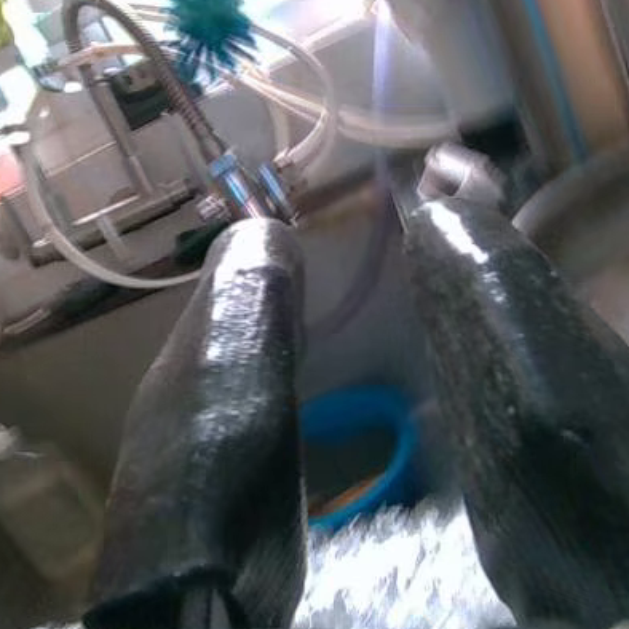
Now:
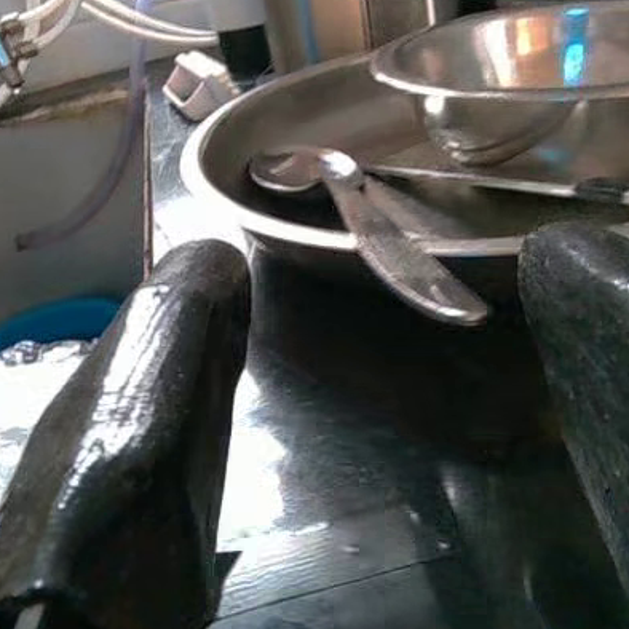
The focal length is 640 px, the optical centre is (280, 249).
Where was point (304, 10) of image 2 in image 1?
[559, 99]
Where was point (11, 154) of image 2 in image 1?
hidden
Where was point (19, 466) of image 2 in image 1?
on the gripper
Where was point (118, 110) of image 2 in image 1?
[368, 213]
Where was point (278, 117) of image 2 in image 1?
[566, 220]
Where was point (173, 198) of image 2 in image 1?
hidden
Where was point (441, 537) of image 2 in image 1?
out of view
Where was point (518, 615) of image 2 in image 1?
out of view
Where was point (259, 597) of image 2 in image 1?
out of view
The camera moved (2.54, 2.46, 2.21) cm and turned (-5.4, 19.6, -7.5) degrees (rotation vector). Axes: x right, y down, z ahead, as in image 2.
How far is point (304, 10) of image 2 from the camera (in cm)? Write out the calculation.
Match in image 1: (559, 99)
Lens distortion: small
Without the rotation = (559, 99) rotated by (5.4, -19.6, 7.5) degrees = (348, 71)
Disparity in y = 71 − 10 = 61 px
Pixels from centre = 71 − 249 = -178 px
Depth = (focal length × move down − pixels from centre × move ahead) / disparity = (640 × 2.46 − (-178) × 2.21) / 61 = (1574.4 − (-393.38)) / 61 = 1967.78 / 61 = 32.3 cm
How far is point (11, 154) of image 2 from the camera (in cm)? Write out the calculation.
Match in image 1: hidden, so can't triangulate
Depth by eye ≈ 49.9 cm
